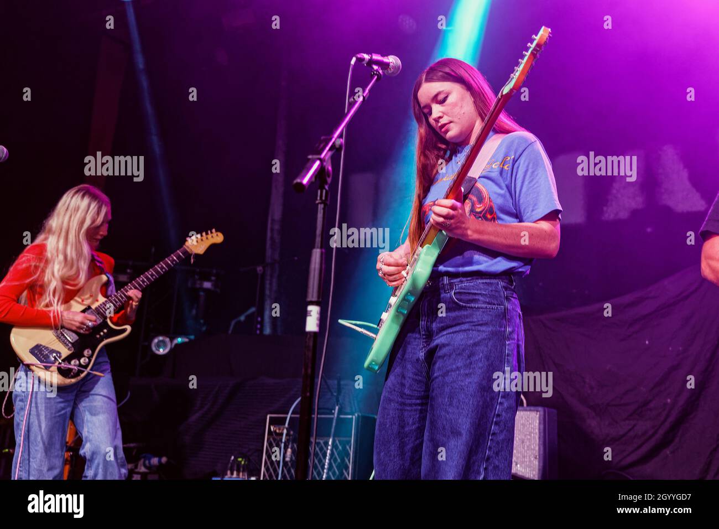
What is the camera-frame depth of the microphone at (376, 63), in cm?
267.4
